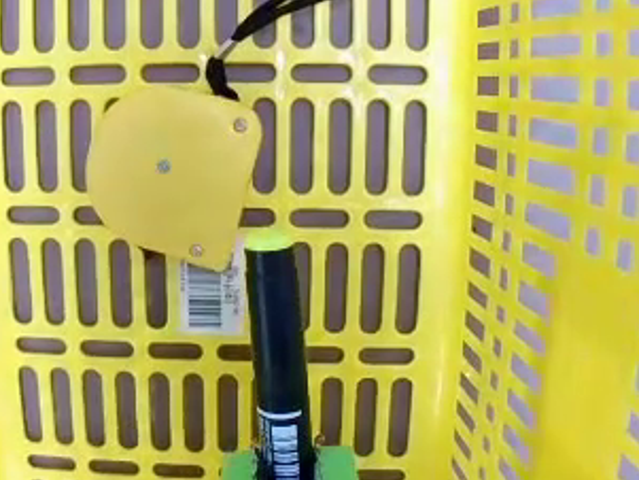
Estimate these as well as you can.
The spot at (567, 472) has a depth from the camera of 19.6 cm.
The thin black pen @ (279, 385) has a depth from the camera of 13.0 cm.
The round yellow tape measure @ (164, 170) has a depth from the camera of 25.9 cm.
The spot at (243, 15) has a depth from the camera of 27.1 cm.
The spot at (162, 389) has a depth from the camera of 30.0 cm.
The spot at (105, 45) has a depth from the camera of 27.1 cm.
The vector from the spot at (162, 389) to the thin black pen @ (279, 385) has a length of 18.2 cm.
